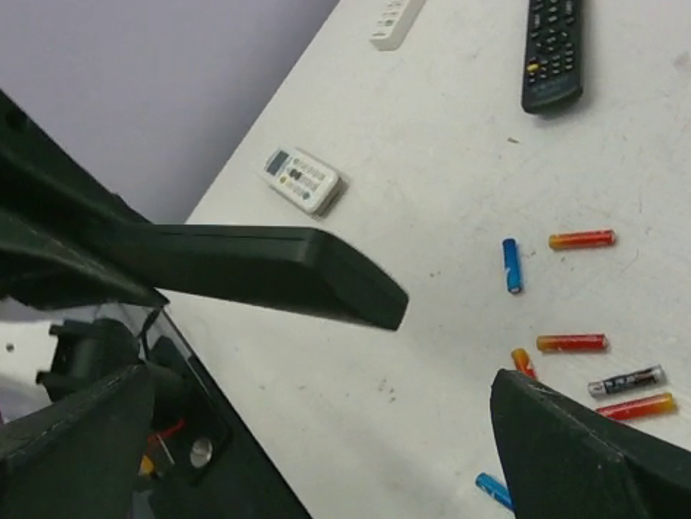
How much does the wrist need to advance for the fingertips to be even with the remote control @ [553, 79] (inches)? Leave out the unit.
13.5
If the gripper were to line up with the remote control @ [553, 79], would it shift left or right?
right
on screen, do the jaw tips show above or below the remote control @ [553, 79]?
below
